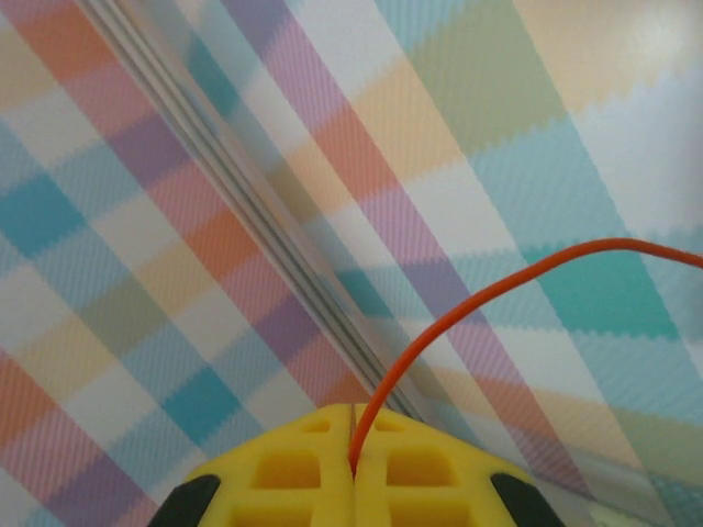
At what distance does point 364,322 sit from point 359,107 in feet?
1.288

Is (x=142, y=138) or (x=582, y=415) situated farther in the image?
(x=142, y=138)

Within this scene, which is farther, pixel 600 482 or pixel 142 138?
pixel 142 138

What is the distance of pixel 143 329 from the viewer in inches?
24.27

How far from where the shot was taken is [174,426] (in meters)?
0.626

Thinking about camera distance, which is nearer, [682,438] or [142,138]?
[682,438]

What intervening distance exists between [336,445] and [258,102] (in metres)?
0.490

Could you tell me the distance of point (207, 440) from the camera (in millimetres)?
645

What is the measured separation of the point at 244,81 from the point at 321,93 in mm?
135

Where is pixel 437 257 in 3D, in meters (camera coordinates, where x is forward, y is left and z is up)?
(0.437, -0.092, 0.008)

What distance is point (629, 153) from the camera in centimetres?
24.0

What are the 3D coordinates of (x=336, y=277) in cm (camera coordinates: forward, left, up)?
(66.0, 1.5, -1.9)

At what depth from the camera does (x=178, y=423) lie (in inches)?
24.76

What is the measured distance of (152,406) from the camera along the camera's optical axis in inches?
24.18

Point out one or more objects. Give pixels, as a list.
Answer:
- thin orange cable [494,291]

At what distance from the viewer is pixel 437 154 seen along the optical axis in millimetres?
347

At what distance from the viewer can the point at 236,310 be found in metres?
0.679

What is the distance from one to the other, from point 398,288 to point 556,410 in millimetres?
218
